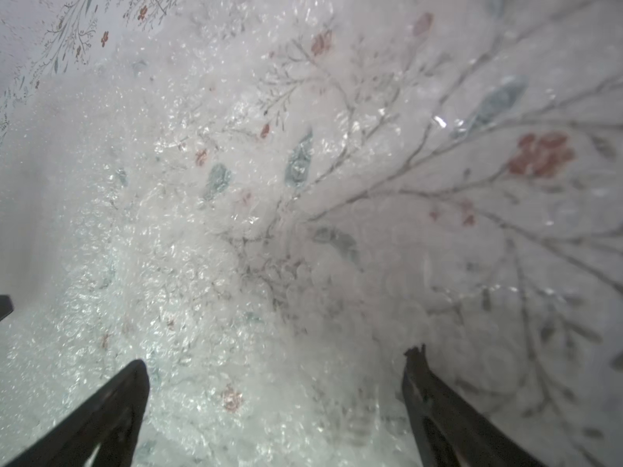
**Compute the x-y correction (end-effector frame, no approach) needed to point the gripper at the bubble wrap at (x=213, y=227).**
left 4.1 cm and up 1.5 cm

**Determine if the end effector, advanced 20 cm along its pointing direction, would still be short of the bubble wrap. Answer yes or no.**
no

